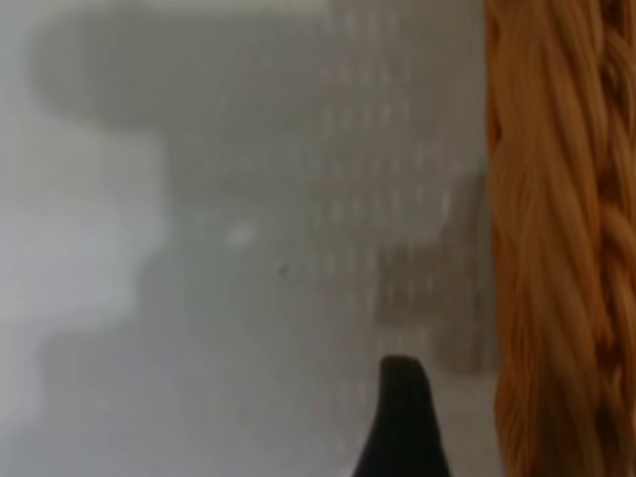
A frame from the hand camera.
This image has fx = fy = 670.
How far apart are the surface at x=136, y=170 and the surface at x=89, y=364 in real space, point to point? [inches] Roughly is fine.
2 inches.
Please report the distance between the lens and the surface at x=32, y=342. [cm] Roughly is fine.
18 centimeters.
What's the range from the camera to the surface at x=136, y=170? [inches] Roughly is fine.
7 inches.
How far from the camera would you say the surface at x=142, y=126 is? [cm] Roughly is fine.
18 centimeters.
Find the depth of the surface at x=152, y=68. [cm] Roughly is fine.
17 centimeters.
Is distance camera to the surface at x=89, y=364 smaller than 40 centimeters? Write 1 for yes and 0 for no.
1
